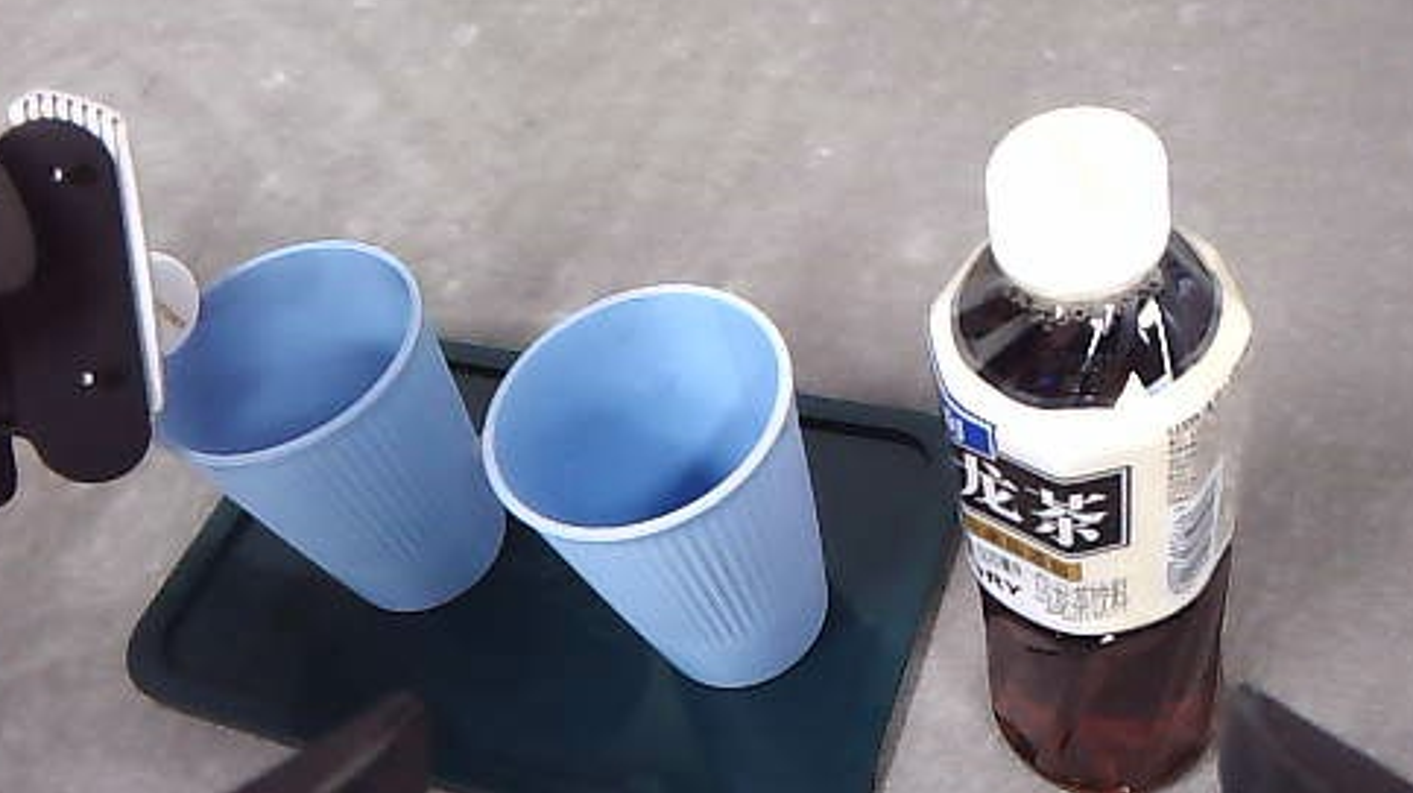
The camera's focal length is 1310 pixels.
Along the image's vertical axis, the white cap at pixel <1080, 174> is displaced from the dark tea bottle in this direction: up.
To place the tray at pixel <569, 721> at the dark tea bottle, the robot would have to move it horizontally to the right in the image.
Horizontal move in the image needed to bring the white cap at pixel <1080, 174> to the cup: left.
toward the cup, the camera-relative depth direction for the dark tea bottle: farther
Looking at the image, the white cap at pixel <1080, 174> is positioned relative to the cup in this vertical direction: up.
The depth of the tray at pixel <569, 721> relative to the white cap at pixel <1080, 174>, from the camera's perspective: farther.
